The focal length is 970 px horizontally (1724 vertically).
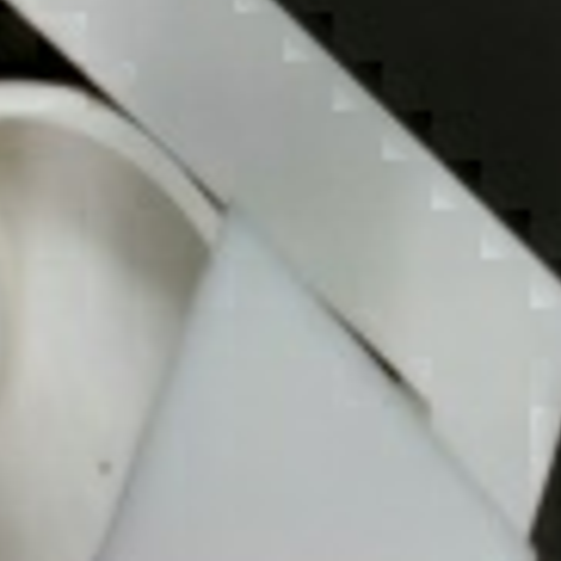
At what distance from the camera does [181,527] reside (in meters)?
0.092

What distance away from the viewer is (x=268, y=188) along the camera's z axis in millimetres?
158

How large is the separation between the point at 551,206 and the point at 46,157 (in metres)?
0.097

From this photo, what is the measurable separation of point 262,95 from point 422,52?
44 millimetres

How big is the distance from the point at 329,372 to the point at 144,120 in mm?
73

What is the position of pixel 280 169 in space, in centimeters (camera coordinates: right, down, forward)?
(0.0, -1.0, 15.8)

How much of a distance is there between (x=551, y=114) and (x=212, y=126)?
72 mm

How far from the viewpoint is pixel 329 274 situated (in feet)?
0.523

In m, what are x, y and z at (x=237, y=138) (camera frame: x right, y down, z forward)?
(-0.007, -0.013, 0.157)

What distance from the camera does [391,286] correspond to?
0.160 metres

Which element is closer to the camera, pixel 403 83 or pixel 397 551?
pixel 397 551

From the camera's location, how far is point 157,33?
156 mm

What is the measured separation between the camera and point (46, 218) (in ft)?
0.586

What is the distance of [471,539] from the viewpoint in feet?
0.304

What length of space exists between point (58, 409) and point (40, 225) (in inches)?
0.77

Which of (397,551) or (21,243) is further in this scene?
(21,243)

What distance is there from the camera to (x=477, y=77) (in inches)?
7.41

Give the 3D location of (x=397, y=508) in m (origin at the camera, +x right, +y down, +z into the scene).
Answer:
(0.011, 0.012, 0.092)

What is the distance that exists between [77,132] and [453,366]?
0.065 meters

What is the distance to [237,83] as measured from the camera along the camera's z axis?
15.7 centimetres
